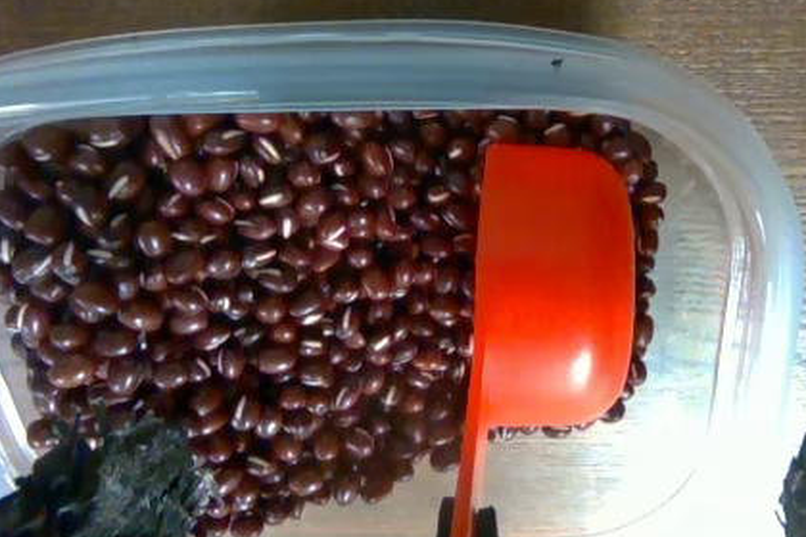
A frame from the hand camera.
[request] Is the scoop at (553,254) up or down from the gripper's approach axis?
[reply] Up.
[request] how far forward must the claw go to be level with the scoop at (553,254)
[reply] About 0.026 m.
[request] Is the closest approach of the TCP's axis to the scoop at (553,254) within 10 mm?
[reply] No
